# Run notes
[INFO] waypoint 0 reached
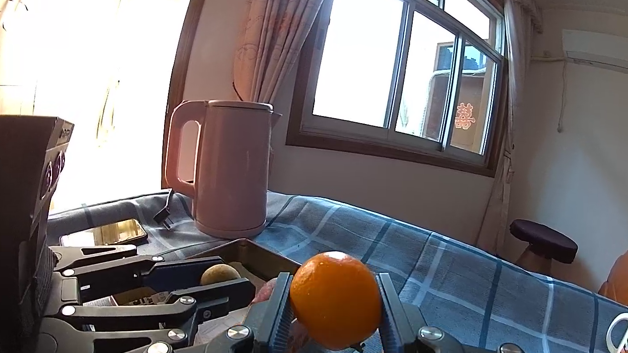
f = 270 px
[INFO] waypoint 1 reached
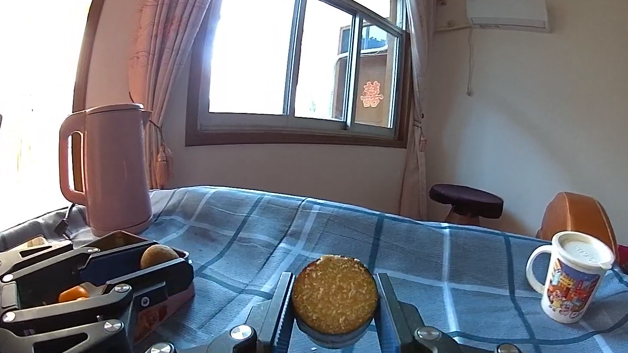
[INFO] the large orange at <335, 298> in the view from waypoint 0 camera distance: 9.2 cm.
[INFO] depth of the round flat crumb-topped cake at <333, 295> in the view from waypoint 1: 10.0 cm.
